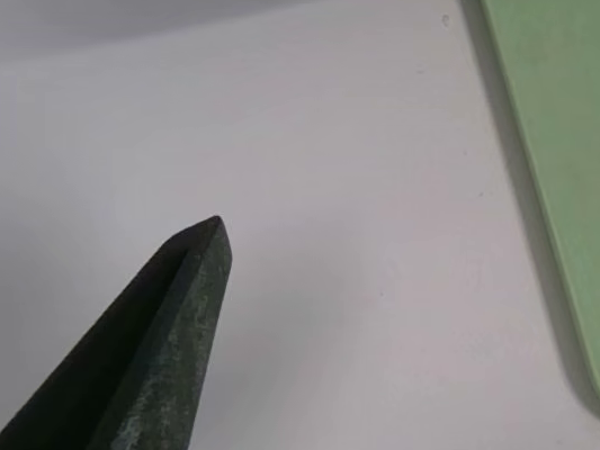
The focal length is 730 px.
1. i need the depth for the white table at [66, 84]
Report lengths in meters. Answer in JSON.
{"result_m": 0.341}
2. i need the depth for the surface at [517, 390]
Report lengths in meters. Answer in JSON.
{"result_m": 0.275}
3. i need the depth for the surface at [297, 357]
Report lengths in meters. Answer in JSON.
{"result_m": 0.293}
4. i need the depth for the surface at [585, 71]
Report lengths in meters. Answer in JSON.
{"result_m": 0.306}
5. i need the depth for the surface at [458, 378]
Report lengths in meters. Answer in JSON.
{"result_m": 0.280}
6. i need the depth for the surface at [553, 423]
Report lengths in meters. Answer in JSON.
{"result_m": 0.270}
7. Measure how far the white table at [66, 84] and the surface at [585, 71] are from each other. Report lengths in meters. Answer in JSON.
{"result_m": 0.225}
